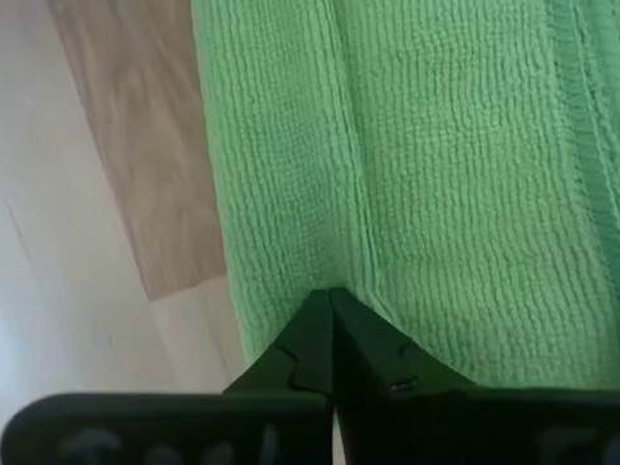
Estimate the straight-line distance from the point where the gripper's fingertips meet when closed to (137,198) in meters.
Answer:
0.057

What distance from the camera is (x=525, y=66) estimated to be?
10.7cm

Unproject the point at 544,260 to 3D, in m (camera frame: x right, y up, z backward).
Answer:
(0.057, -0.007, -0.106)

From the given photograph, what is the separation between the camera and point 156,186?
4.32 inches

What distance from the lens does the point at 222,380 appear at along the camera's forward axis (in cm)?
10.7

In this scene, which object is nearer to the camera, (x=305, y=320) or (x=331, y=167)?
(x=305, y=320)

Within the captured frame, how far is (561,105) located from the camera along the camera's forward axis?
10.7cm

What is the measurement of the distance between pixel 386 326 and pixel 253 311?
0.036 m

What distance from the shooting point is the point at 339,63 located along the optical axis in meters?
0.108

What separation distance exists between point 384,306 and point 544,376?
0.042m

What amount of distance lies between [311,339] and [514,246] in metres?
0.060

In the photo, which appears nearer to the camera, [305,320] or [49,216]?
[305,320]

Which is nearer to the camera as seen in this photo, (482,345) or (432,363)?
(432,363)

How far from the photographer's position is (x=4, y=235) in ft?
0.367

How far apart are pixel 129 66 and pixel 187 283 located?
0.061 metres

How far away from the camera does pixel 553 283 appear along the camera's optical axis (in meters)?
0.105

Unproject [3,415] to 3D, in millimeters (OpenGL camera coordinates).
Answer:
(-86, -51, -111)

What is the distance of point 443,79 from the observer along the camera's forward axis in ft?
0.352

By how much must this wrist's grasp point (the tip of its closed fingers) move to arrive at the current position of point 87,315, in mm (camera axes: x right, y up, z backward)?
(-64, -4, -1)

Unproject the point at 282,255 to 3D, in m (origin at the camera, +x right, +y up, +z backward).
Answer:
(-0.007, -0.006, -0.106)

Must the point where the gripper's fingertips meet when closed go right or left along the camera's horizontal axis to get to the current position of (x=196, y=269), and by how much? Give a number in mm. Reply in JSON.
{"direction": "left", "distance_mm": 33}

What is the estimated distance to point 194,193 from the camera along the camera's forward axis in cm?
10.9

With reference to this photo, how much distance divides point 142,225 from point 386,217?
0.210ft

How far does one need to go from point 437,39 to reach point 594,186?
2.09 inches
